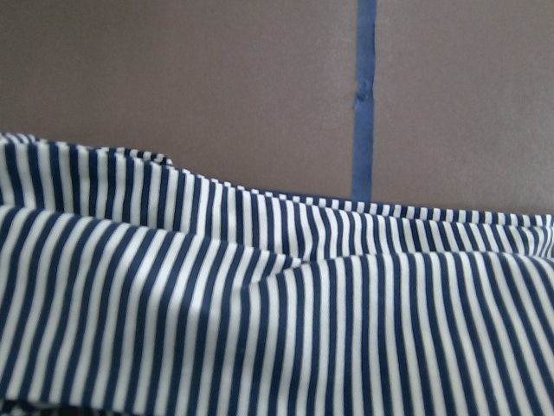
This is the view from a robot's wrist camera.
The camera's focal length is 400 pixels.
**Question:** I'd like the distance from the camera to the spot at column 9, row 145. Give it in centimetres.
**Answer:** 14.5 centimetres

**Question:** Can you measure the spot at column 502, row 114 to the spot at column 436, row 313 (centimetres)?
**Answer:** 12.1 centimetres

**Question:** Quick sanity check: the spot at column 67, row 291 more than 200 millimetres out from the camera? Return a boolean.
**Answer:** False

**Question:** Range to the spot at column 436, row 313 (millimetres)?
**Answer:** 150 millimetres

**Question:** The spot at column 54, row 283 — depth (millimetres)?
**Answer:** 135 millimetres

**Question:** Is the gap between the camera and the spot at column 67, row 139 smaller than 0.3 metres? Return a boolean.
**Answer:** True

